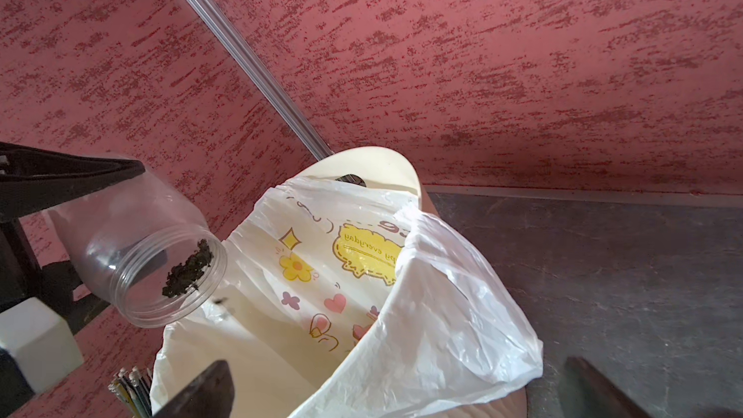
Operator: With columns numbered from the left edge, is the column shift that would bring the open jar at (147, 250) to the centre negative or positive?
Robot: Positive.
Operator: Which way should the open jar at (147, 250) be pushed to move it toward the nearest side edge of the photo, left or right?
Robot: Left.
